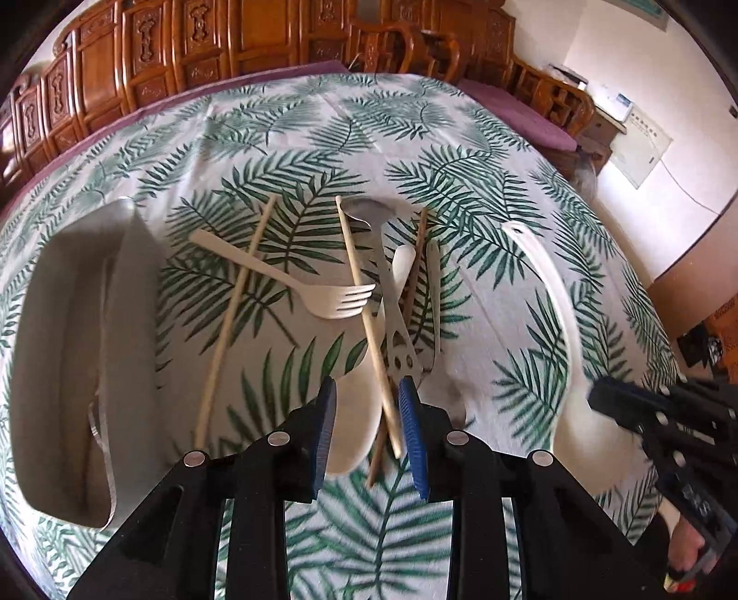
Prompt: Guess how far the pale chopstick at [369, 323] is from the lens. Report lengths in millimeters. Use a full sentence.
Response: The estimated depth of the pale chopstick at [369, 323] from the camera is 163 mm.

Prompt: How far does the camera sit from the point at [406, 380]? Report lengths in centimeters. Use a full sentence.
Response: Looking through the camera, the point at [406, 380] is about 11.9 cm away.

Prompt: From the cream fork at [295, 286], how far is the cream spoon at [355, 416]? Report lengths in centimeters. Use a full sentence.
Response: From the cream fork at [295, 286] to the cream spoon at [355, 416] it is 8.6 cm.

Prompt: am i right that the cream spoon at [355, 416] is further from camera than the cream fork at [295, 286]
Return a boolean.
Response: false

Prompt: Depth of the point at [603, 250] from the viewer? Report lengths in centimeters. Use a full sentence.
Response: The camera sees the point at [603, 250] at a depth of 25.7 cm.

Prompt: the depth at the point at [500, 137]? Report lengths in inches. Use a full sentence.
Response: The point at [500, 137] sits 13.7 in from the camera.

